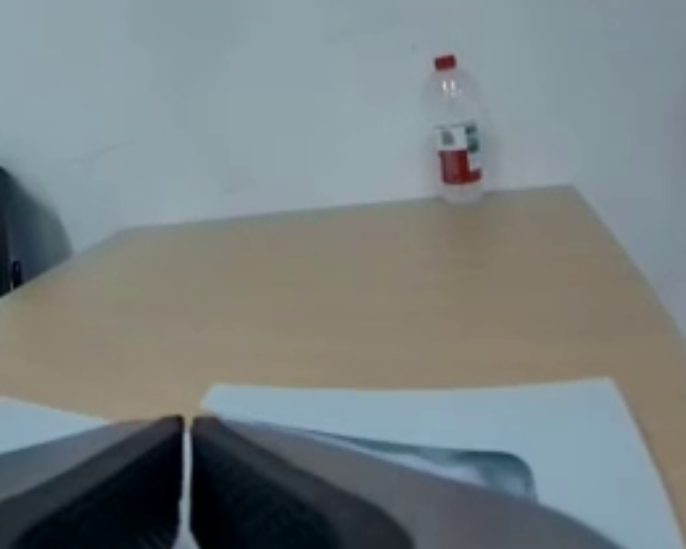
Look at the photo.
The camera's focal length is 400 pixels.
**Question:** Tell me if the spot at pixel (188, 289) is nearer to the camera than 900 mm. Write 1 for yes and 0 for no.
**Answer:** 1

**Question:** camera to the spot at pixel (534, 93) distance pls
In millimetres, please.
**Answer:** Looks like 606 mm.

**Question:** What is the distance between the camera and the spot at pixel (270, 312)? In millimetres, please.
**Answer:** The spot at pixel (270, 312) sits about 474 mm away.

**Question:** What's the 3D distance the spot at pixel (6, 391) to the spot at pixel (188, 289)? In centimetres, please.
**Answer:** I'd say 28.9 cm.

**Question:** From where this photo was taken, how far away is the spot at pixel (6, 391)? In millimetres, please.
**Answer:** 350 mm, roughly.

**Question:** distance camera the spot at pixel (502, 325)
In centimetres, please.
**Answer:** It's about 39.4 cm away.

